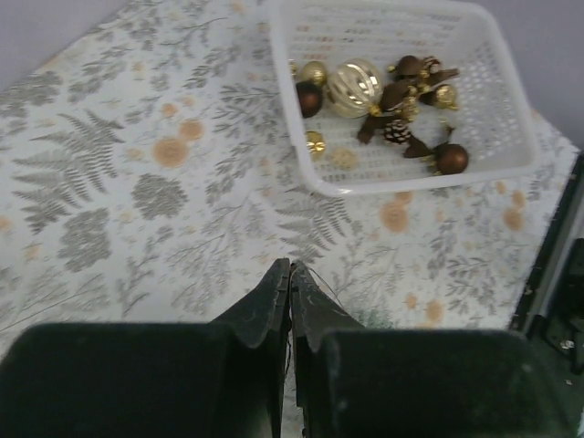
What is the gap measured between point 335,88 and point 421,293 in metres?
0.30

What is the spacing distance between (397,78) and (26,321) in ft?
1.87

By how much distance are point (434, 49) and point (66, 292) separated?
0.61 m

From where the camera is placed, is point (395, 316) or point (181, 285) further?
point (395, 316)

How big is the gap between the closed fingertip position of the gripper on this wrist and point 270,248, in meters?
0.30

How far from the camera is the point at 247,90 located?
492mm

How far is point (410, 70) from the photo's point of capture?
534mm

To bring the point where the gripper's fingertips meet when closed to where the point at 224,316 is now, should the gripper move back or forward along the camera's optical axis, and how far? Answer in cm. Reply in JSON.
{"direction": "back", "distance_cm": 6.0}

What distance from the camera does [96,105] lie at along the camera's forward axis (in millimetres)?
429

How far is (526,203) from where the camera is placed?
0.59 meters

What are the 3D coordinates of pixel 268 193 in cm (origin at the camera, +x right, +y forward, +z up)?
(-3.2, 46.4, 3.7)

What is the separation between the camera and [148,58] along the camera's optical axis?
46.2 centimetres

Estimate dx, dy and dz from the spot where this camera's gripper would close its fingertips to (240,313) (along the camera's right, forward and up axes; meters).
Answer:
(-0.011, -0.062, -0.003)

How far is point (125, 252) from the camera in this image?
0.40 m

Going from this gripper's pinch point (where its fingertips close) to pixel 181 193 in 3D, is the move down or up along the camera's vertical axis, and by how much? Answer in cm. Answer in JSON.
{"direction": "up", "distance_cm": 5.4}

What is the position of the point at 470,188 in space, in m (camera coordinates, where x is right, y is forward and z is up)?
(0.282, 0.562, 0.054)

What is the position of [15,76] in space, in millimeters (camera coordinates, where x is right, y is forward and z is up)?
(-320, 407, 169)

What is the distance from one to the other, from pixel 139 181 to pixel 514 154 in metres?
0.50

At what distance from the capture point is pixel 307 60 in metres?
0.52

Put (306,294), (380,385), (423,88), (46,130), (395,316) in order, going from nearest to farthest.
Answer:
(380,385)
(306,294)
(46,130)
(395,316)
(423,88)

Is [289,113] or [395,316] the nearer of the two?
[289,113]

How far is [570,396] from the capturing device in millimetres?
517

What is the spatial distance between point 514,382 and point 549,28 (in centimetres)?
75.4

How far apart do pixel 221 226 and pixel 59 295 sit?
18.5 cm

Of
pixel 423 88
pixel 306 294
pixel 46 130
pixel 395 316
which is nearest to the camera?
pixel 306 294

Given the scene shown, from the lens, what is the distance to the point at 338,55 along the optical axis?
1.721 ft
